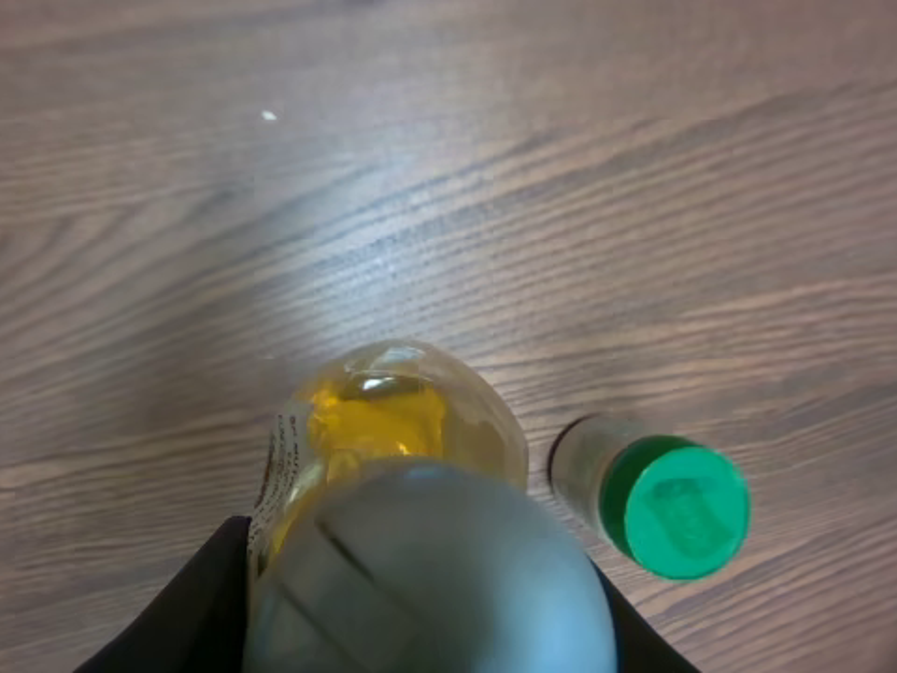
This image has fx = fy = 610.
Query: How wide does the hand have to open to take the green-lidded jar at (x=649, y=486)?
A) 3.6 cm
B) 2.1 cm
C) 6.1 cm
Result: C
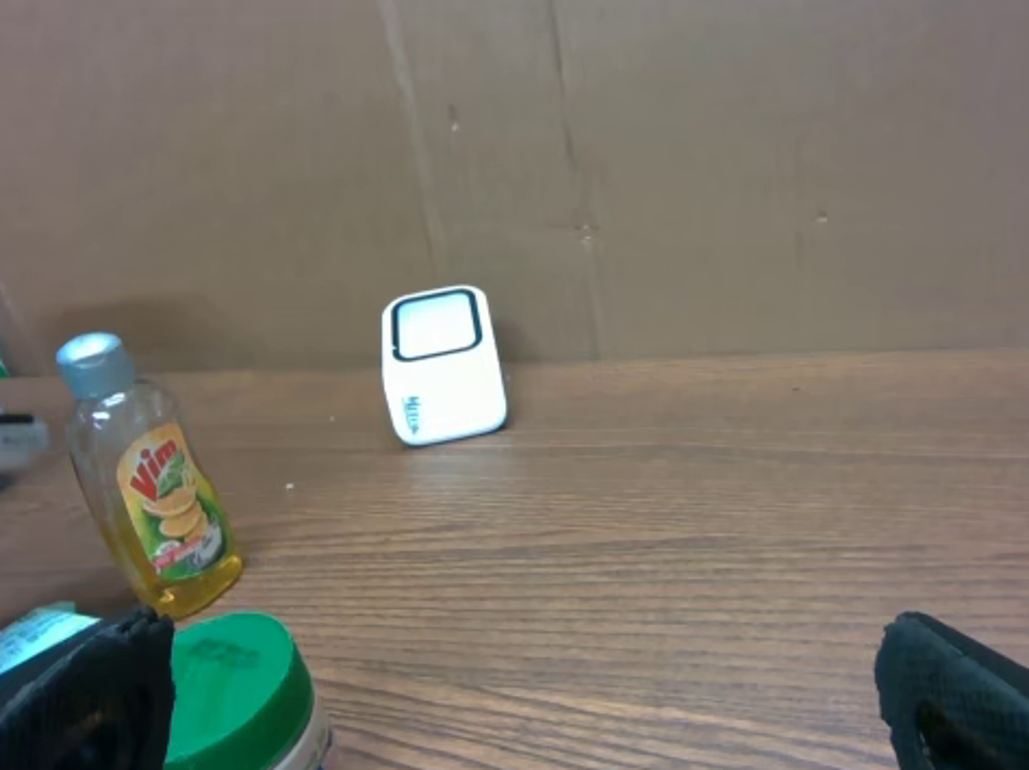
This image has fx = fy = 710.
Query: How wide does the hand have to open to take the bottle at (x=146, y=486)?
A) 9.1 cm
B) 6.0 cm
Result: B
